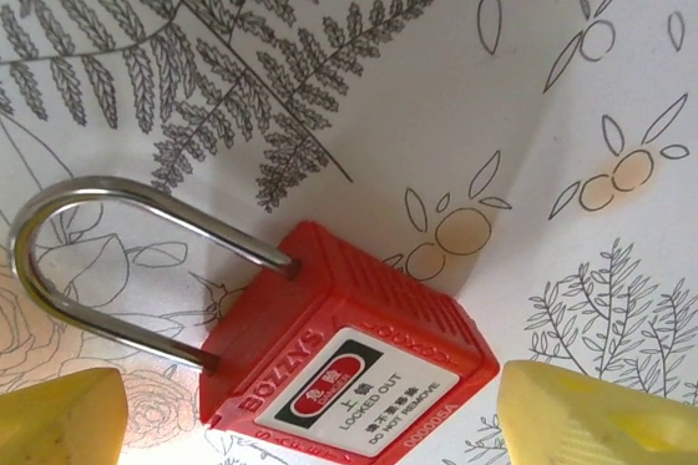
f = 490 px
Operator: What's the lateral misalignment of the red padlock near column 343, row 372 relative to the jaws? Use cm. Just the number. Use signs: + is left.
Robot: -0.5
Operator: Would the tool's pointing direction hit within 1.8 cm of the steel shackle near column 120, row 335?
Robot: no
